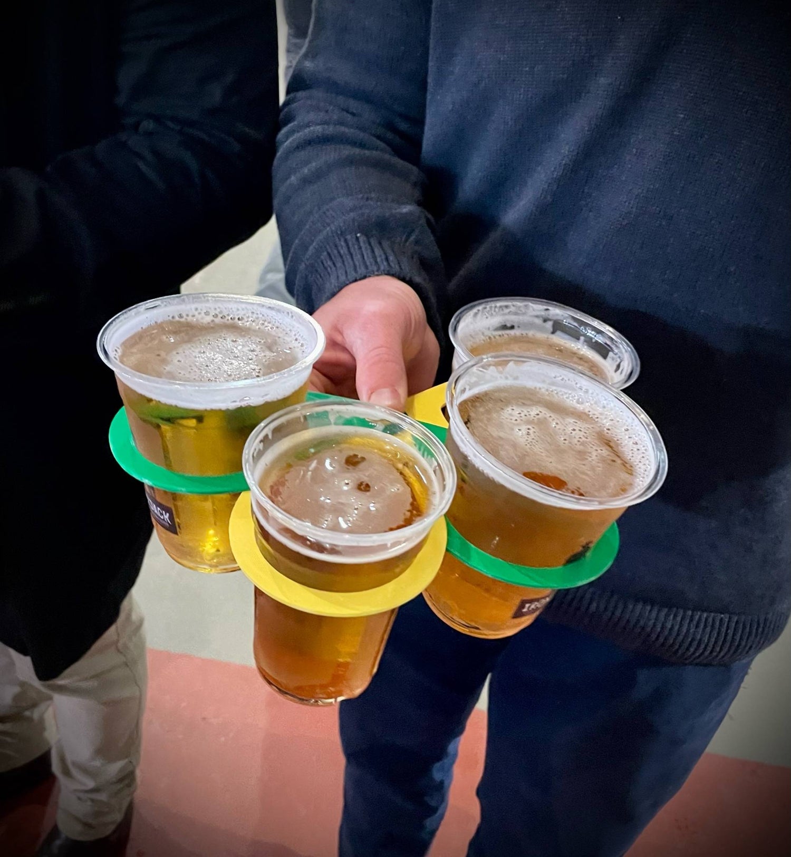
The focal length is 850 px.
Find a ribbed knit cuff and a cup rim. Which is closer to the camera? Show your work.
Ribbed knit cuff: pixel (362, 266), depth ~ 45.9 cm
Cup rim: pixel (208, 385), depth ~ 35.8 cm
Compare the depths: 35.8 < 45.9
Closer to the camera: cup rim
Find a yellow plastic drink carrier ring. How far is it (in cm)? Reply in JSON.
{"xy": [331, 599], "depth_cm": 33.9}
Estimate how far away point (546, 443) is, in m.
0.399
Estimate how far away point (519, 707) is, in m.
0.515
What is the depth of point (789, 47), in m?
0.397
